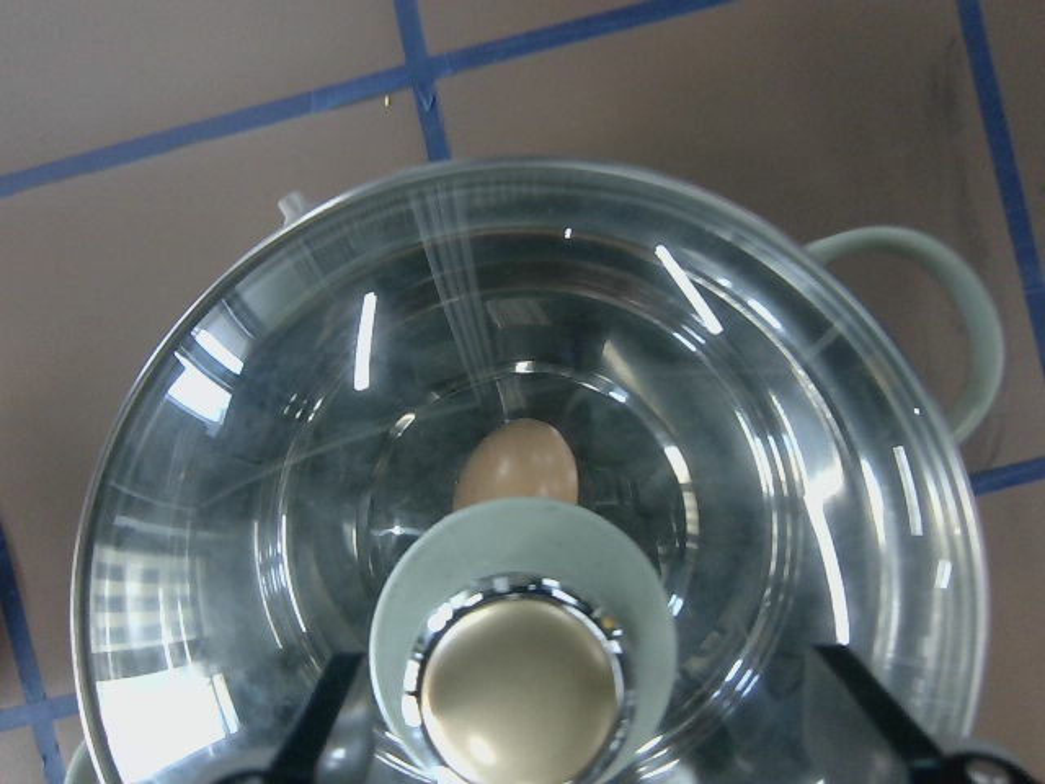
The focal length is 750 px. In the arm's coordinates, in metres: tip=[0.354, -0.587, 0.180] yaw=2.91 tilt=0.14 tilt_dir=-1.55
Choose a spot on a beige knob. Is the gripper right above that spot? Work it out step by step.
Beige knob: pixel (520, 701)
Where the gripper would land: (583, 670)
Gap right in the picture ≈ -0.013 m
Gap up in the picture ≈ -0.002 m
Picture right, in the arm's axes = (cos(yaw), sin(yaw)) = (cos(2.91), sin(2.91)) = (-0.973, 0.230)
Picture up, in the arm's axes = (-sin(yaw), cos(yaw)) = (-0.230, -0.973)
Move = gap right · picture right + gap up · picture up = -0.013 · (-0.973, 0.230) + (-0.002) · (-0.230, -0.973) = (0.013, -0.001) m
Target = tip + move = (0.354, -0.587) + (0.013, -0.001) = (0.367, -0.588) m
Distance to move = √(0.013² + (-0.001)²) = 0.013 m
Lined up (within 0.02 m)? 0.013 < 0.02, so yes
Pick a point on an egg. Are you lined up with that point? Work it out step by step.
Egg: pixel (524, 461)
Where the gripper would land: (583, 670)
Gap right in the picture ≈ -0.016 m
Gap up in the picture ≈ 0.039 m
Picture right, in the arm's axes = (cos(yaw), sin(yaw)) = (cos(2.91), sin(2.91)) = (-0.973, 0.230)
Picture up, in the arm's axes = (-sin(yaw), cos(yaw)) = (-0.230, -0.973)
Move = gap right · picture right + gap up · picture up = -0.016 · (-0.973, 0.230) + 0.039 · (-0.230, -0.973) = (0.007, -0.042) m
Target = tip + move = (0.354, -0.587) + (0.007, -0.042) = (0.361, -0.629) m
Distance to move = √(0.007² + (-0.042)²) = 0.043 m
Lined up (within 0.02 m)? 0.043 ≥ 0.02, so no
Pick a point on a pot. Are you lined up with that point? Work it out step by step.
Pot: pixel (753, 436)
Where the gripper would land: (583, 670)
Gap right in the picture ≈ 0.060 m
Gap up in the picture ≈ 0.047 m
Picture right, in the arm's axes = (cos(yaw), sin(yaw)) = (cos(2.91), sin(2.91)) = (-0.973, 0.230)
Picture up, in the arm's axes = (-sin(yaw), cos(yaw)) = (-0.230, -0.973)
Move = gap right · picture right + gap up · picture up = 0.060 · (-0.973, 0.230) + 0.047 · (-0.230, -0.973) = (-0.069, -0.032) m
Target = tip + move = (0.354, -0.587) + (-0.069, -0.032) = (0.285, -0.619) m
Distance to move = √((-0.069)² + (-0.032)²) = 0.076 m
Lined up (within 0.02 m)? 0.076 ≥ 0.02, so no
